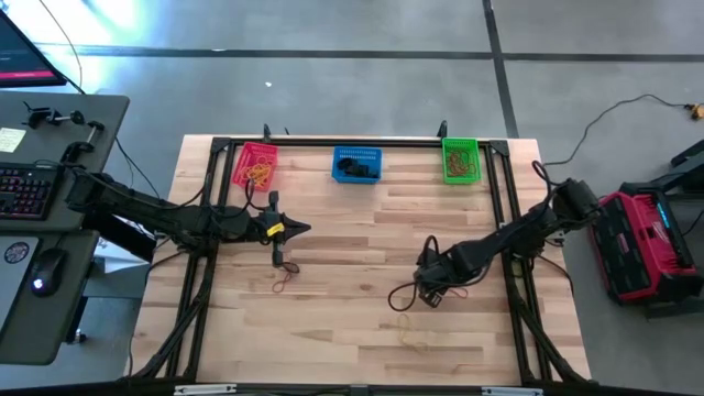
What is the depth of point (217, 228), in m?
0.769
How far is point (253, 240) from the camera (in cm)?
81.9
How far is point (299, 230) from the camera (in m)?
0.859
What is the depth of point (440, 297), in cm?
90.0
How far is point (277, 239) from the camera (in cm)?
82.3
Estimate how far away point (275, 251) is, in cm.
80.9
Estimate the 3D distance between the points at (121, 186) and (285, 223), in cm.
35.1
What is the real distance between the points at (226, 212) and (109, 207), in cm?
25.2
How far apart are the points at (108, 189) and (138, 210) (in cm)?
6.9
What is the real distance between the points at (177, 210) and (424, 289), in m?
0.585
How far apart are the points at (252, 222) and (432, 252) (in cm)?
46.6
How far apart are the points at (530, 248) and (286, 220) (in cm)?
61.3
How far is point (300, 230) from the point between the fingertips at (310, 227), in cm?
3.0
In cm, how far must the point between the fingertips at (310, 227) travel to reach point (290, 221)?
5.4
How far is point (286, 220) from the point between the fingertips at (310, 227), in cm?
6.9
